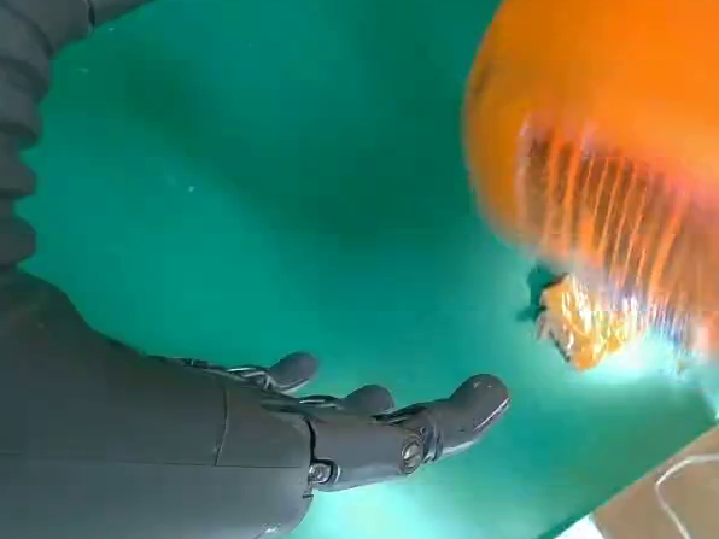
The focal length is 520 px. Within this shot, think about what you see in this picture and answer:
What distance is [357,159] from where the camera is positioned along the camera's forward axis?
243 millimetres

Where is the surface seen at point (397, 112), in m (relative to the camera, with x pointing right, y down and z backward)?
(0.017, -0.071, -0.237)

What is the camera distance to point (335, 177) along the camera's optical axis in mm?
244

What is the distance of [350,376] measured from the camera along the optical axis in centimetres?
33.0

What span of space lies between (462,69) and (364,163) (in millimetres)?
61

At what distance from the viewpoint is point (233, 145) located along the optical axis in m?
0.218

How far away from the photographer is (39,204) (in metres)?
0.203

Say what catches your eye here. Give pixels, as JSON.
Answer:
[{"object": "orange bottle", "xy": [718, 165]}]

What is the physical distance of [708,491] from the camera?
2.133 ft

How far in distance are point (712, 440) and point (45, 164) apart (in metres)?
0.818

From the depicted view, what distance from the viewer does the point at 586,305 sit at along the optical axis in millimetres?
369

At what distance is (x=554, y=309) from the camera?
0.362m

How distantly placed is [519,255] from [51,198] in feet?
0.820

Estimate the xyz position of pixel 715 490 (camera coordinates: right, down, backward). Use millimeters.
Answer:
(466, 289, -648)
